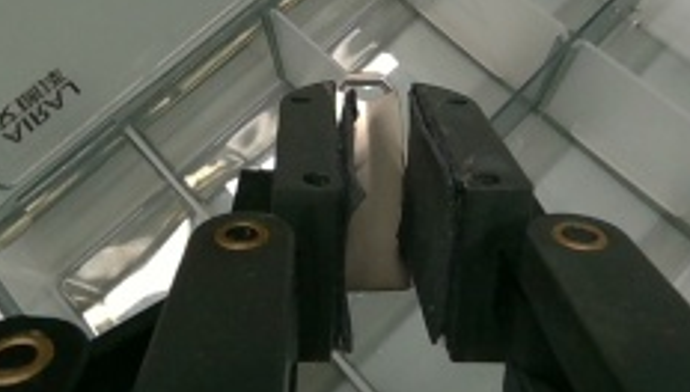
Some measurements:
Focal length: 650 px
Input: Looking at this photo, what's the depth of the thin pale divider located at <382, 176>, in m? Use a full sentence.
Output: In this image, the depth of the thin pale divider located at <382, 176> is roughly 0.101 m.
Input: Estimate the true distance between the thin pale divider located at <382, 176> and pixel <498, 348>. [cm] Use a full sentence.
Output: The 3D distance between the thin pale divider located at <382, 176> and pixel <498, 348> comes to 3.0 cm.
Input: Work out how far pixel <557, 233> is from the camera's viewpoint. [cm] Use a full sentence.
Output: Seen from the camera, pixel <557, 233> lies at a depth of 7.5 cm.
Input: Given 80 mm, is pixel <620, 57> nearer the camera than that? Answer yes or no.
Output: no
